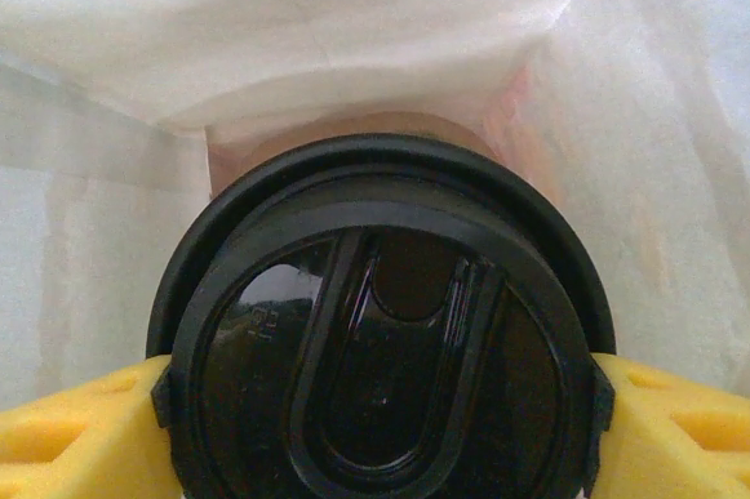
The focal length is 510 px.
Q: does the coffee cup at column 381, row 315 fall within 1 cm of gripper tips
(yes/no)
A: No
